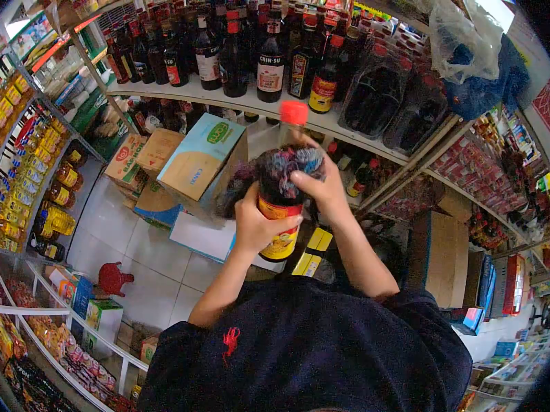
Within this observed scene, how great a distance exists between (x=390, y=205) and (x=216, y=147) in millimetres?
713

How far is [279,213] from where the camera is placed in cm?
27.7

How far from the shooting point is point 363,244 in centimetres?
28.3

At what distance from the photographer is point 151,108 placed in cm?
80.4

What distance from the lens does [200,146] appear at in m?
0.51

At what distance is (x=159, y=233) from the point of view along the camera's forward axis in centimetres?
126.4

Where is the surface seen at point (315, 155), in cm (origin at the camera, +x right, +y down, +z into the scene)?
(4.5, -5.6, 23.0)

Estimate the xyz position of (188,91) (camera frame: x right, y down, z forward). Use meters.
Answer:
(-0.282, -0.386, 0.590)

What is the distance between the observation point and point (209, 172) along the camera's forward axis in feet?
1.62

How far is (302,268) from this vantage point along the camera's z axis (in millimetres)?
808

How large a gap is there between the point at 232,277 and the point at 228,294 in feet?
0.11

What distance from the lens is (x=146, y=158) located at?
0.70 m

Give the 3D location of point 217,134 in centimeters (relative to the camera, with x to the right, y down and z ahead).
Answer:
(-15.1, -19.1, 52.6)

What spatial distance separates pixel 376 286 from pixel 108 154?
76.49 inches

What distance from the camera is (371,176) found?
82.3 cm

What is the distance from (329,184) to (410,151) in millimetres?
432
